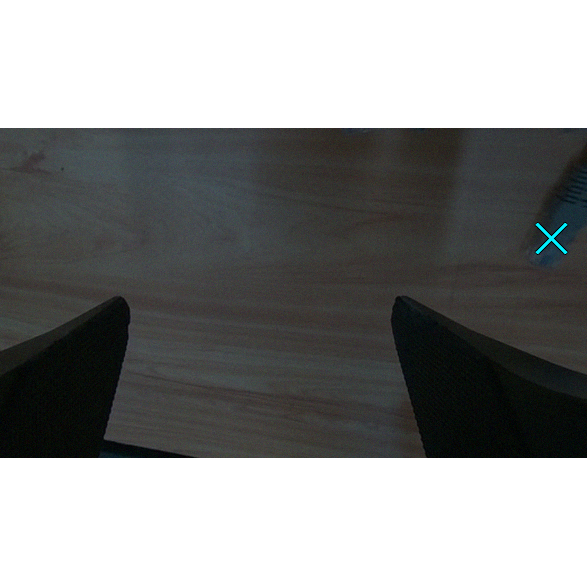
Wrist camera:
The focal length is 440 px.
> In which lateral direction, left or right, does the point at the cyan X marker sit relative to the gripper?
Right
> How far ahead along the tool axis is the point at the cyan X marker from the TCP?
Approximately 38 mm
